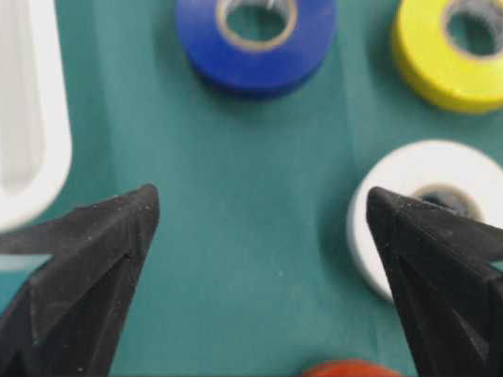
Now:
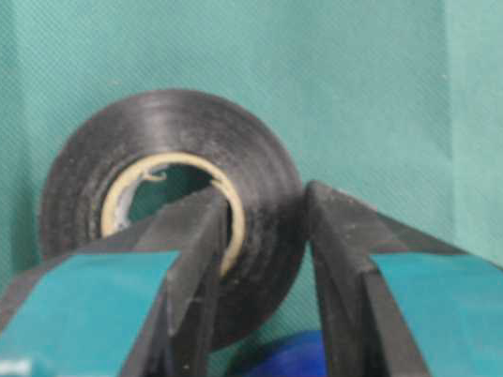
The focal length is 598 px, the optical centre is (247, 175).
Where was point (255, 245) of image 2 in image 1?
out of view
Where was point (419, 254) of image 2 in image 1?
on the gripper
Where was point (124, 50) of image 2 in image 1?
out of view
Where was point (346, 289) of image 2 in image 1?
on the gripper
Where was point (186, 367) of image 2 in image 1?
on the gripper
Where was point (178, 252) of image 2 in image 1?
on the gripper
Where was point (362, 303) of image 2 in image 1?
on the gripper
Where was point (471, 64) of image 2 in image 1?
out of view
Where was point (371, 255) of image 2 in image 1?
on the gripper
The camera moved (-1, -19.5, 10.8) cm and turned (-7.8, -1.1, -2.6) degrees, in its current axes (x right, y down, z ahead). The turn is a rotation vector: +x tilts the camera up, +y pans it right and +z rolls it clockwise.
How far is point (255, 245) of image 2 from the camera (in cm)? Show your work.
Same point in image 1: out of view, so can't triangulate
Depth by eye ~ 14.7 cm
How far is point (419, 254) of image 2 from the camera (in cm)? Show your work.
Same point in image 1: it moves with the camera, so can't triangulate
Depth by eye ~ 10.1 cm
